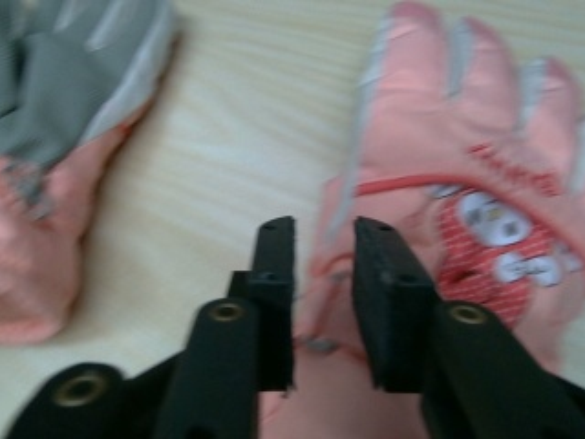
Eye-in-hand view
estimated depth of the spot at pixel (578, 339) ... 145 mm
the spot at pixel (512, 266) distance from viewpoint ... 116 mm
the spot at pixel (101, 44) behind the spot at pixel (419, 306) (depth) ... 126 mm
camera depth of the spot at pixel (141, 187) ... 194 mm
the spot at pixel (105, 37) distance to camera ... 201 mm
the spot at pixel (145, 286) distance from lens ... 173 mm
